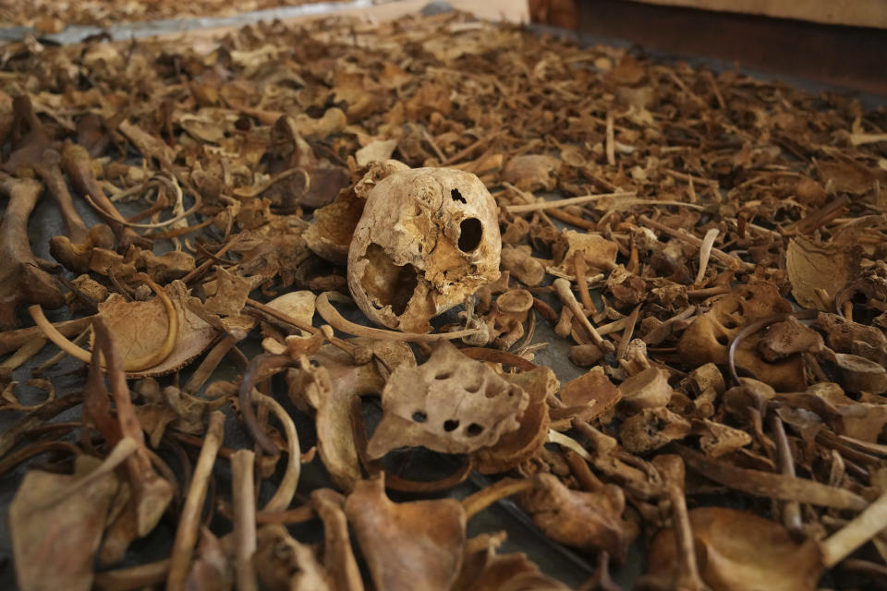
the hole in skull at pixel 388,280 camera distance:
603 millimeters
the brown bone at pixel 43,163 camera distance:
805 millimeters
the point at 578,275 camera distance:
655 millimeters
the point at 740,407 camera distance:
504 millimeters
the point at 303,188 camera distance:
784 millimeters
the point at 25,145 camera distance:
844 millimeters
